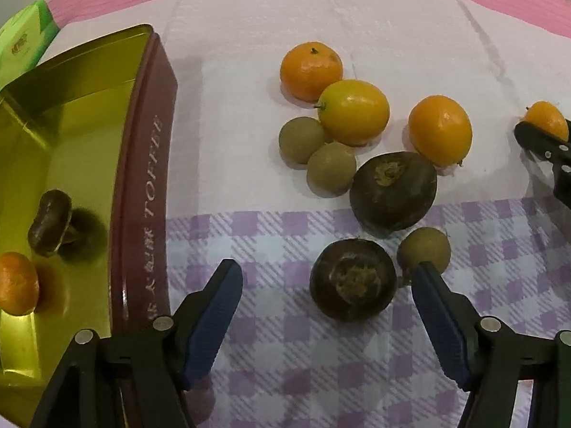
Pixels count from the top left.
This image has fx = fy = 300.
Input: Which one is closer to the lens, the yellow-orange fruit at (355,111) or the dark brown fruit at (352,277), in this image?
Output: the dark brown fruit
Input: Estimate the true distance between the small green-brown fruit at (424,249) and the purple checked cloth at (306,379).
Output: 0.082 m
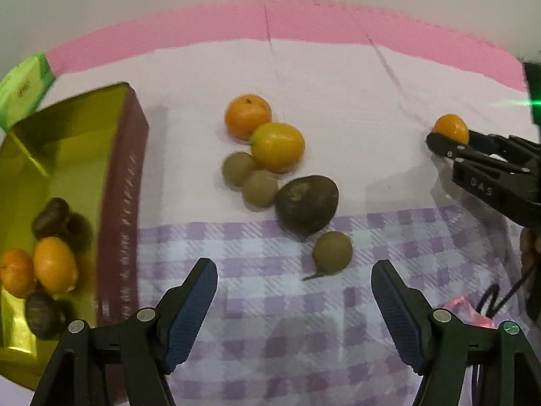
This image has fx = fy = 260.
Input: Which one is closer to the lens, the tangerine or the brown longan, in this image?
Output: the brown longan
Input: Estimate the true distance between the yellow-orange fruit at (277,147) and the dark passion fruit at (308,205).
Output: 0.047 m
